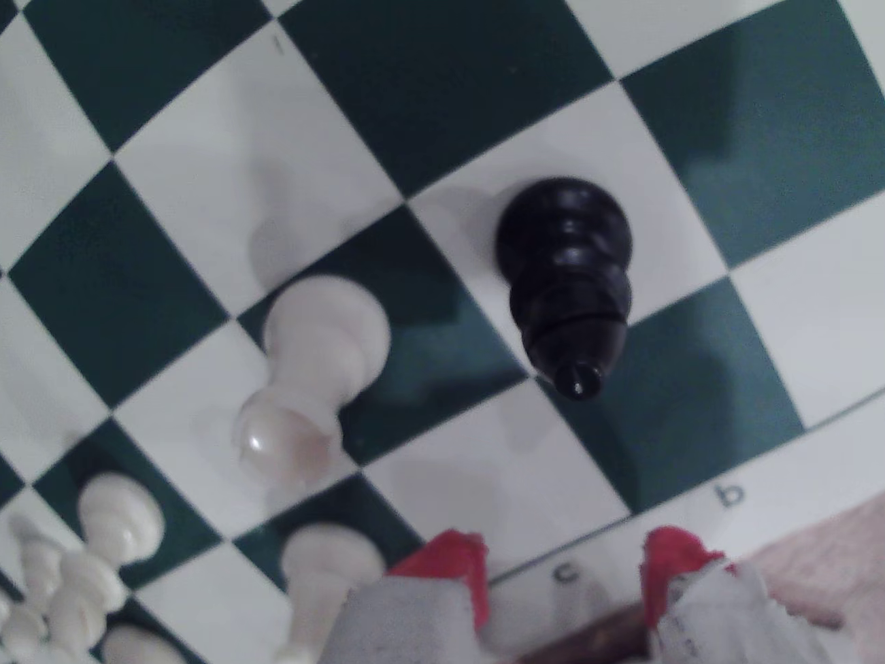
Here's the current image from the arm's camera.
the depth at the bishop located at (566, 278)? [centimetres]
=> About 10.8 centimetres.
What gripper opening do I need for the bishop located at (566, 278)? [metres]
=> Around 0.017 metres, I'd say.
